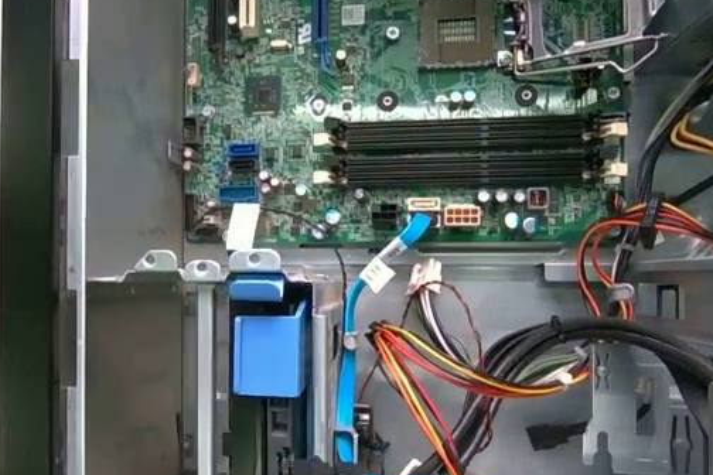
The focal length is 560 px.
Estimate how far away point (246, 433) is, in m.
0.188
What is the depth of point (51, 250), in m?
0.180
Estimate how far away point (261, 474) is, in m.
0.187
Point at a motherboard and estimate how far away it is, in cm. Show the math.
Location: (384, 72)
Edges: (186, 84), (623, 84)
Size in pixels = 623 − 186 = 437 px
Actual size ≈ 24.3 cm
Distance = focal length × actual size ÷ size in pixels = 560 × 24.3 ÷ 437 = 31.1 cm
